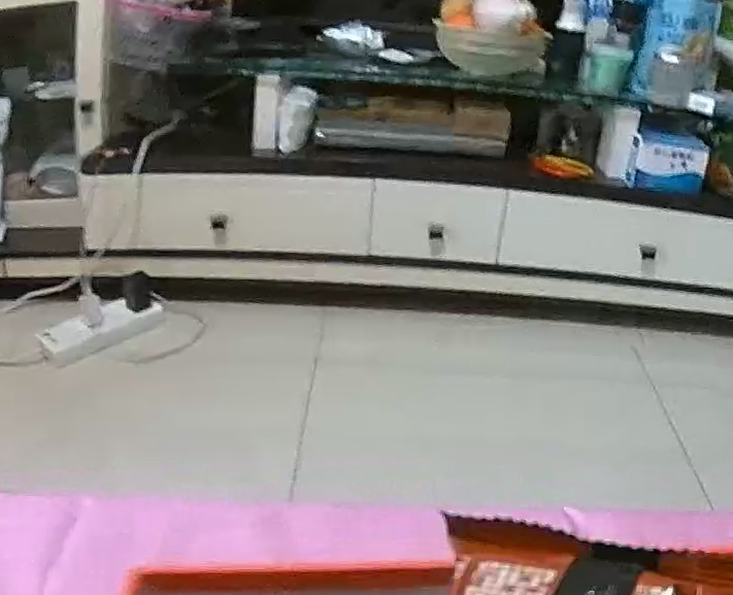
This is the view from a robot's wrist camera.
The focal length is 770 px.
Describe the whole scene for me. A low cream and dark cabinet with drawers stands along the far side of a pale tiled floor, with assorted household items on its shelves. A white power strip with cords plugged in lies on the floor at the left. In the foreground is a pink surface with a red-orange box edge and a shiny reddish-brown packet on it.
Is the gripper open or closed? Can't tell; no gripper is visible.
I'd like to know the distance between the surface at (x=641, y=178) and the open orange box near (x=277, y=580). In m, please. 1.34m
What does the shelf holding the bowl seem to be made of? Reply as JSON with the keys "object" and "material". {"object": "shelf", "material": "glass"}
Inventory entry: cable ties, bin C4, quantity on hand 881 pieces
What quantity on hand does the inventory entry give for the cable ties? The entry lists 881 pieces on hand.
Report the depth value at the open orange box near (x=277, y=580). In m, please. 0.21m
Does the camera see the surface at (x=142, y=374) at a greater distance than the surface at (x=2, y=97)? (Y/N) N
